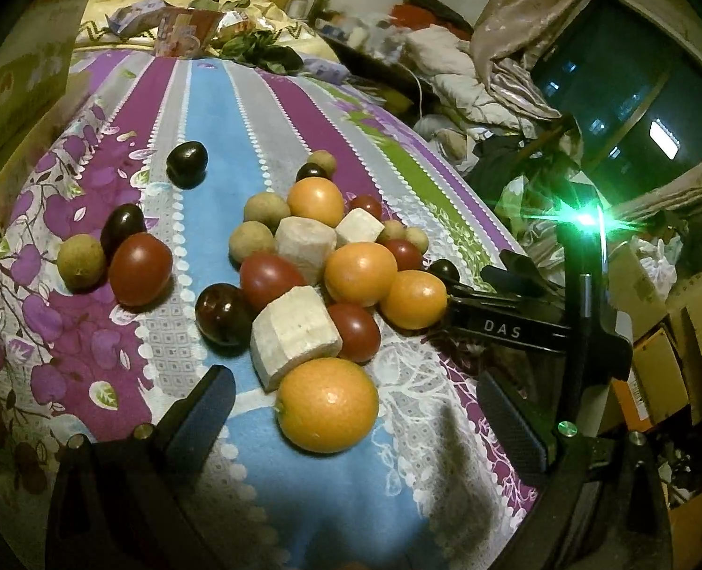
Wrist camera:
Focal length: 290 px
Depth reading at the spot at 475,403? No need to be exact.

About 14 cm

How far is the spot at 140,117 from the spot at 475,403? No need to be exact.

About 33 cm

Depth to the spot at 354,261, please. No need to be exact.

About 14 cm

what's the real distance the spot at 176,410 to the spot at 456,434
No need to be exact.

About 12 cm

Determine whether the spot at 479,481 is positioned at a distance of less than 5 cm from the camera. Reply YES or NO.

NO

